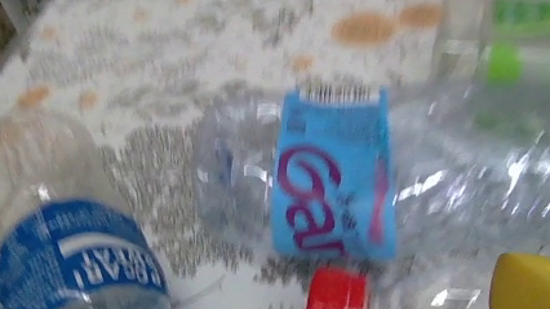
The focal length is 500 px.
**Question:** left or right: which way does the blue-labelled bottle go to reach the light blue label?
**Answer:** right

**Question:** Looking at the frame, which way is the blue-labelled bottle from the light blue label, up or down?
**Answer:** down

